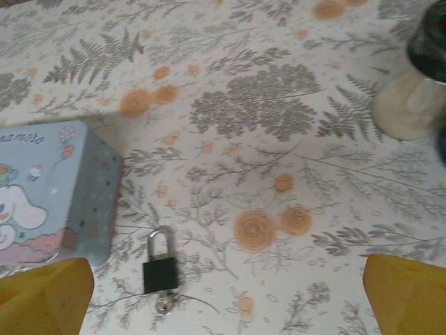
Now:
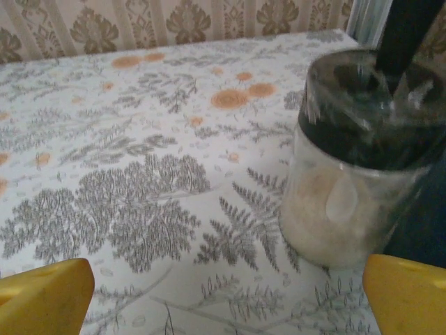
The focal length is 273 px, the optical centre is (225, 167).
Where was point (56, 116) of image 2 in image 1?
[188, 32]
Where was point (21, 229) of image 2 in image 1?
[202, 117]
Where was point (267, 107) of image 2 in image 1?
[362, 17]
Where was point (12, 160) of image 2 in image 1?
[172, 70]
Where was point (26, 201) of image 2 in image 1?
[197, 100]
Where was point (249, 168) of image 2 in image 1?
[348, 74]
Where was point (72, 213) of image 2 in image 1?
[230, 107]
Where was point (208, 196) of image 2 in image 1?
[319, 95]
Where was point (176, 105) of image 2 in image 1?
[282, 17]
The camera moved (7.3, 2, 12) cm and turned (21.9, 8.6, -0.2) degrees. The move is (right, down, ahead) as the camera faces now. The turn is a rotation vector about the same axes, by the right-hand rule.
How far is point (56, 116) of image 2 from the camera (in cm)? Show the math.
In image 1: (188, 32)
Lens distortion: small
Corrected for the turn = (188, 32) rotated by (-21.9, -8.6, 0.2) degrees = (151, 144)
Shift in x = 151 − 56 = 95 px
Pixels from centre = 151 − 225 = -74 px
Depth = (focal length × move right − pixels from centre × move ahead) / shift = (273 × 7.3 − (-74) × 12) / 95 = (1992.9 − (-888)) / 95 = 2880.9 / 95 = 30.3 cm
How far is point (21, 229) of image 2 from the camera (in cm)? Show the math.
In image 1: (202, 117)
Lens distortion: small
Corrected for the turn = (202, 117) rotated by (-21.9, -8.6, 0.2) degrees = (159, 223)
Shift in x = 159 − 21 = 138 px
Pixels from centre = 159 − 225 = -66 px
Depth = (focal length × move right − pixels from centre × move ahead) / shift = (273 × 7.3 − (-66) × 12) / 138 = (1992.9 − (-792)) / 138 = 2784.9 / 138 = 20.2 cm
